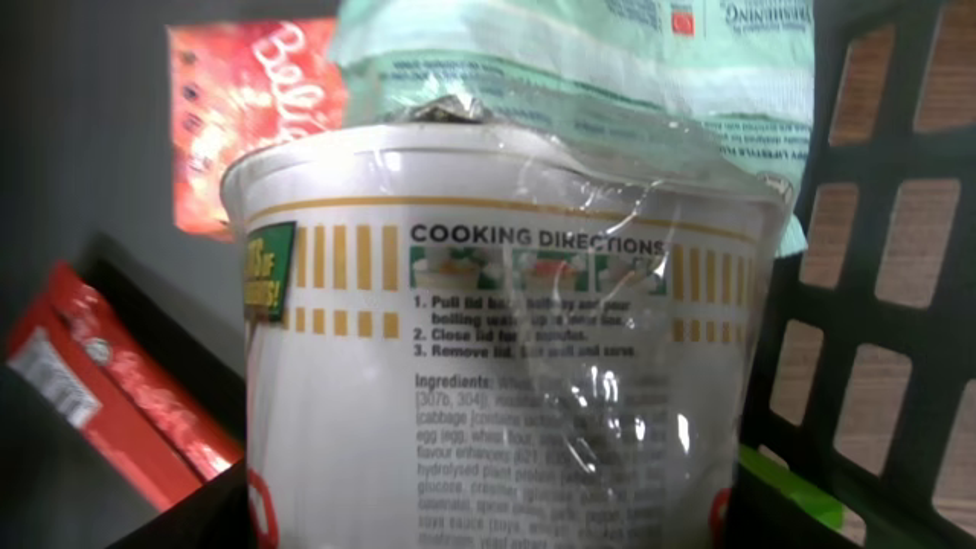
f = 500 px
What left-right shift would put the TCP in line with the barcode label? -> left 5.1 inches
